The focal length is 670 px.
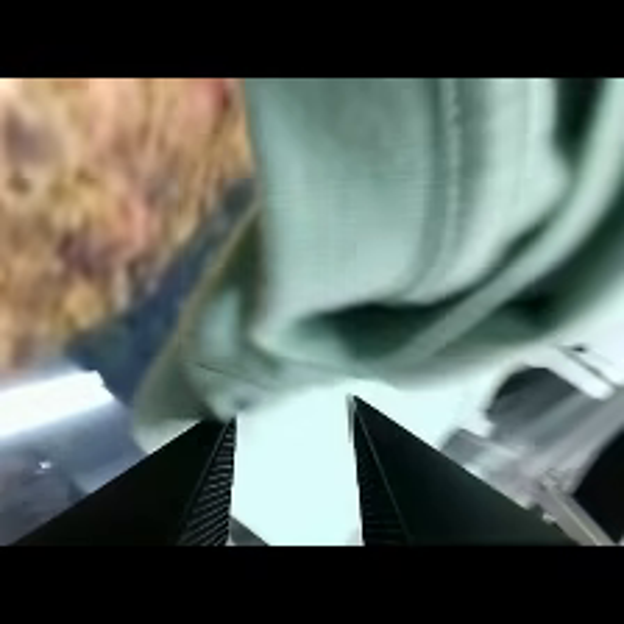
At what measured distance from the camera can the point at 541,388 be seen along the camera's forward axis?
487mm

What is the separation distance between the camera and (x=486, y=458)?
475mm

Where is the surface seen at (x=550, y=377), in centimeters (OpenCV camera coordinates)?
(19.0, 4.0, 49.2)

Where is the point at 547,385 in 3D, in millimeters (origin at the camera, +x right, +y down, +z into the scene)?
(189, 47, 494)

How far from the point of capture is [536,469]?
0.577m

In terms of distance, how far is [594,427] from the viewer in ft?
2.166

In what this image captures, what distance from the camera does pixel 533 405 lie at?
48.6cm

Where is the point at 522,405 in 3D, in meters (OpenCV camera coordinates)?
(0.164, 0.058, 0.473)

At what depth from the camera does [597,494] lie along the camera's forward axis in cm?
70.7

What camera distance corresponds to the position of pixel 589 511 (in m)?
0.720

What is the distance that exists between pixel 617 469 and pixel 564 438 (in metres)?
0.122

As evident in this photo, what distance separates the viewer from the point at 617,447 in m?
0.687

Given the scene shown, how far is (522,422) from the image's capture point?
1.593 feet
